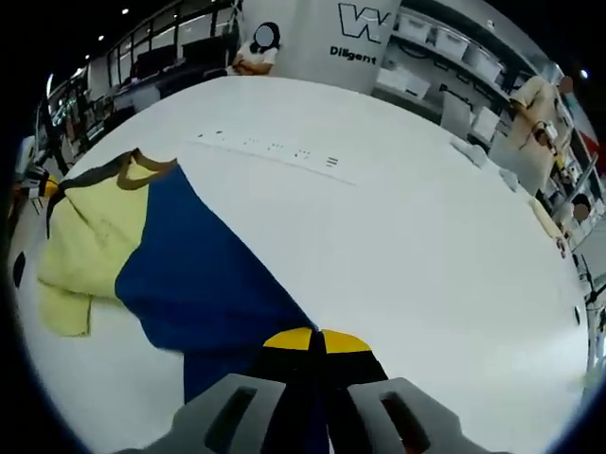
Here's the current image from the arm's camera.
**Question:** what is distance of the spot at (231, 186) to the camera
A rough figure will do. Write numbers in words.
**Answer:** twenty-one centimetres

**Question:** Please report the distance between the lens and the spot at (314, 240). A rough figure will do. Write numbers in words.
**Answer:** eighteen centimetres

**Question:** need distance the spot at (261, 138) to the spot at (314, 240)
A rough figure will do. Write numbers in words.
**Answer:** twenty-one centimetres

